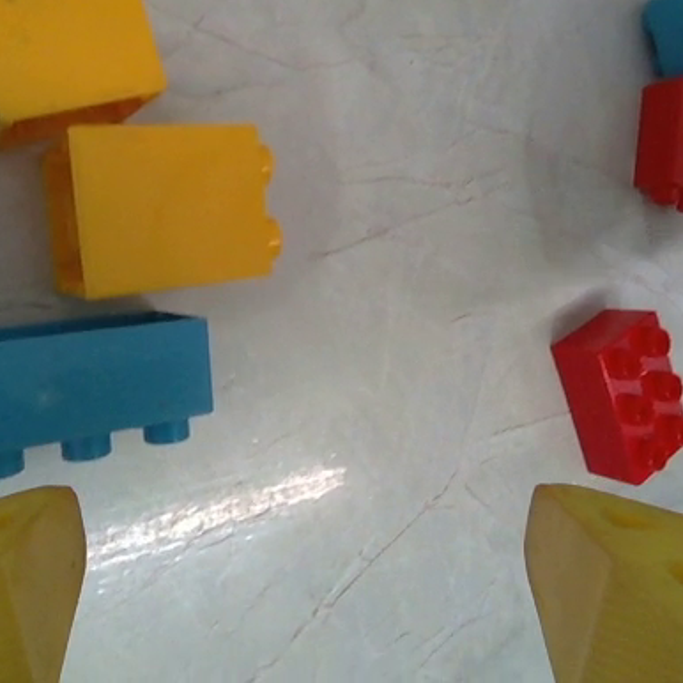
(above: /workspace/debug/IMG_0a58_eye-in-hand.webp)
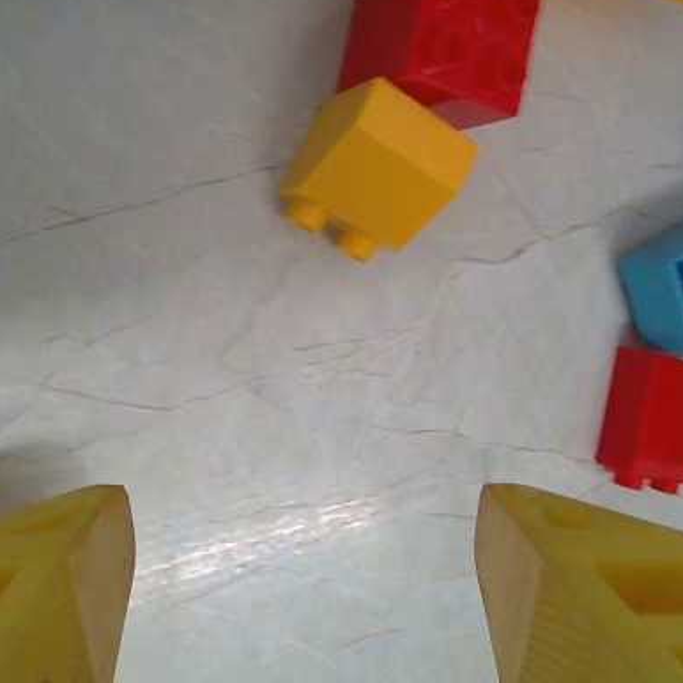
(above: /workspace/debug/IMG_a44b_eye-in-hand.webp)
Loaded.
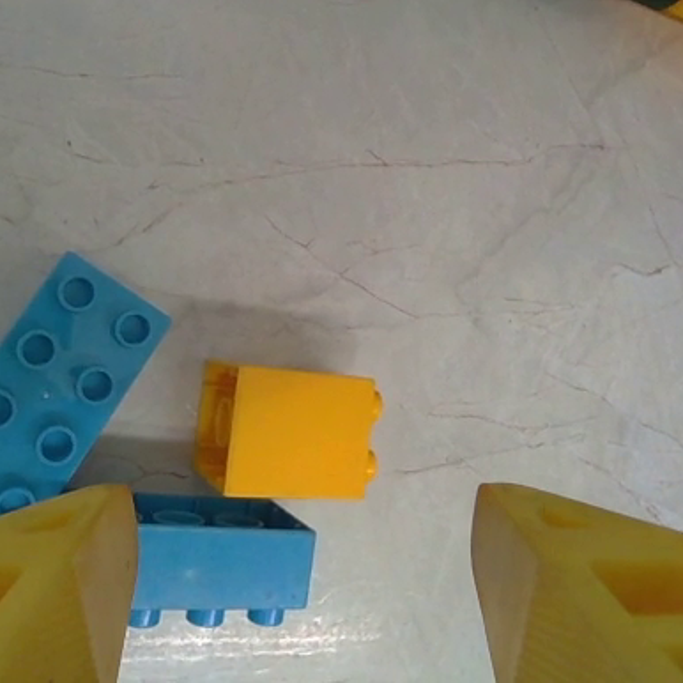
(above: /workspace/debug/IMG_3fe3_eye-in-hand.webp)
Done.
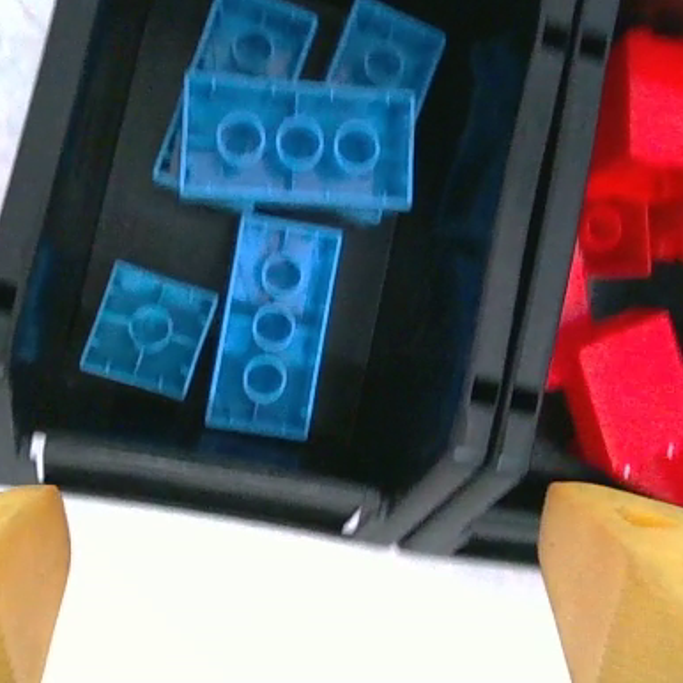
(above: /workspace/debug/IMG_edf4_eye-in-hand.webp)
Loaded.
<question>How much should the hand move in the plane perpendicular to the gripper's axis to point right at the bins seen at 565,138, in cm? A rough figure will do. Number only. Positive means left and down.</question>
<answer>[-7, -2]</answer>
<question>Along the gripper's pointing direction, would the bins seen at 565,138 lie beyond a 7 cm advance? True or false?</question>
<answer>True</answer>
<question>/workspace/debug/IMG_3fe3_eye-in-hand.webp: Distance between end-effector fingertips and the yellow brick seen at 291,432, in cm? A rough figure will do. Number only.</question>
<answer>8</answer>
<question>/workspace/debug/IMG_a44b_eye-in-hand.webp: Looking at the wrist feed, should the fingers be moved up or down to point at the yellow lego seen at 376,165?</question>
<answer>up</answer>
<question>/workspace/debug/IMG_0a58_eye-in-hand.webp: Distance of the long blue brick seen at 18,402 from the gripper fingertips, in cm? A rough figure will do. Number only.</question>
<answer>6</answer>
